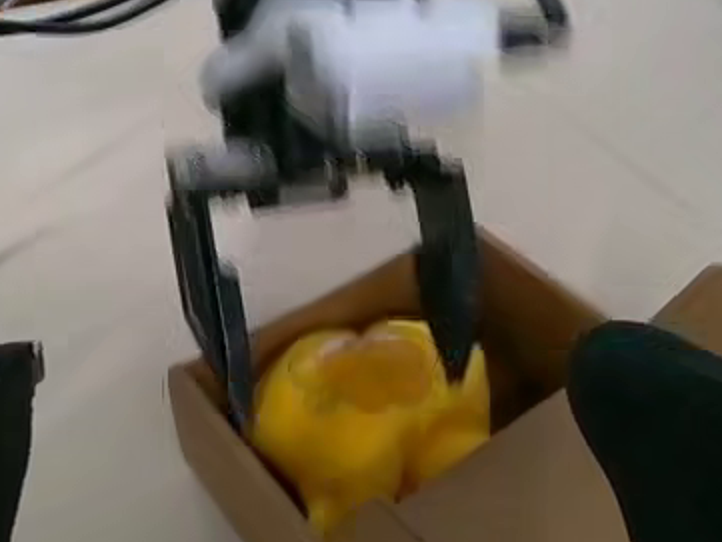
In this image, pixel column 403, row 333 is behind pixel column 207, row 295 by roughly 2 inches.
The z-distance from the camera to pixel column 469, row 243 is 10 inches.
Pixel column 449, row 235 and pixel column 357, row 479 sit about 3 inches from each other.
Judging by eye, pixel column 357, row 479 is 10 inches from the camera.
A straight line from pixel column 443, row 409 to pixel column 207, row 295 would be 4 inches long.
The real-world distance between pixel column 469, row 243 and pixel column 403, row 333 is approximately 2 inches.
